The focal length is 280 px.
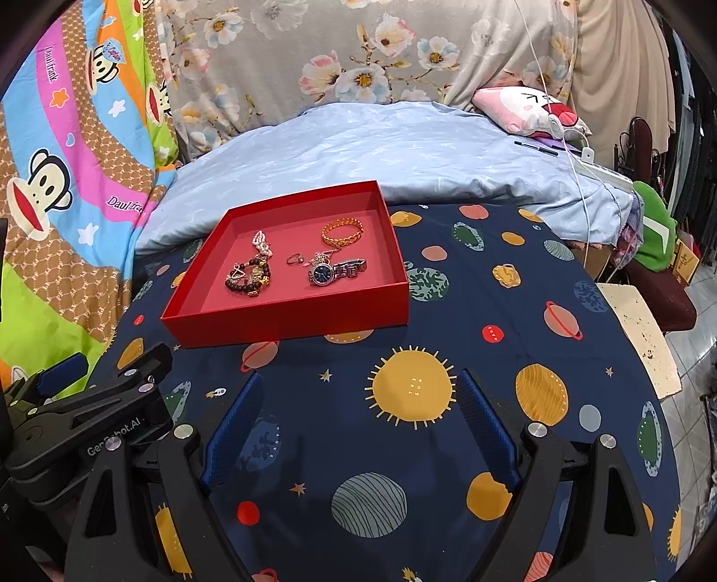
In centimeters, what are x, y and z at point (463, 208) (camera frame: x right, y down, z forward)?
(16.3, -14.6, 39.9)

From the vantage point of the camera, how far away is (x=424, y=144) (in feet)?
1.904

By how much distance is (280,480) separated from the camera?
0.163 meters

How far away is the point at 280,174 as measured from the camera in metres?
0.510

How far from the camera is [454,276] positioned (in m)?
0.287

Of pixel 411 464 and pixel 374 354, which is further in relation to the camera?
pixel 374 354

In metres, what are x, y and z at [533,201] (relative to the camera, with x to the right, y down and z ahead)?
(0.314, -0.181, 0.408)

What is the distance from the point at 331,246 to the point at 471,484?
1.012 feet

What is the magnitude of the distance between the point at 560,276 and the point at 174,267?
57.9 centimetres

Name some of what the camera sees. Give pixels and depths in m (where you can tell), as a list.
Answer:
- small ring [295,258]
- pink pearl strand [262,241]
- silver watch [335,271]: 0.302 m
- shallow red tray [287,320]: 0.234 m
- dark bead bracelet [249,278]
- pink plush pillow [529,109]: 0.631 m

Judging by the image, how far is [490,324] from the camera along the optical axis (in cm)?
23.5

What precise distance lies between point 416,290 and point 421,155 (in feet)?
1.257

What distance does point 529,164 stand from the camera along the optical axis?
0.478 metres

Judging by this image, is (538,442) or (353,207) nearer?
(538,442)

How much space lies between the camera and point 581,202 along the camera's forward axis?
0.395 meters

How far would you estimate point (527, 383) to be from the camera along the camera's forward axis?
18.8cm

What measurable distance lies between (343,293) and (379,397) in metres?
0.085
